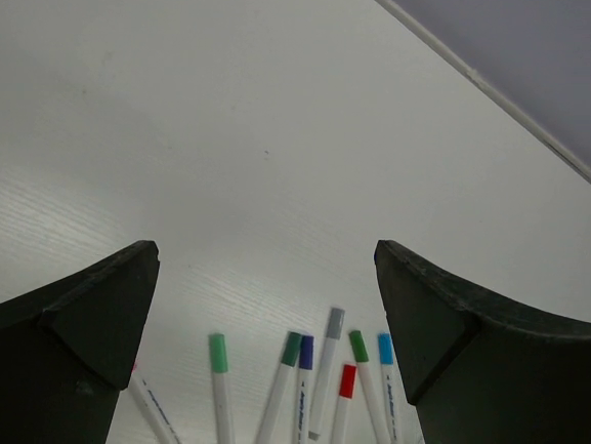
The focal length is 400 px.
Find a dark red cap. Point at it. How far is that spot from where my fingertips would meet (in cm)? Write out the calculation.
Where the fingertips would meet: pixel (265, 247), depth ≈ 14.9 cm
Dark red cap: pixel (350, 369), depth ≈ 39.9 cm
Ahead = object depth - fingertip depth = 39.9 - 14.9 = 25.0 cm
Right of the fingertips ≈ 7.5 cm
Down from the fingertips ≈ 14.9 cm
Straight-line distance = √(ahead² + right² + down²) = √(25.0² + 7.5² + 14.9²) = 30.1 cm
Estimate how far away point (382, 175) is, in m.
0.47
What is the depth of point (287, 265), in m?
0.39
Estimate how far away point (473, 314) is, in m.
0.08
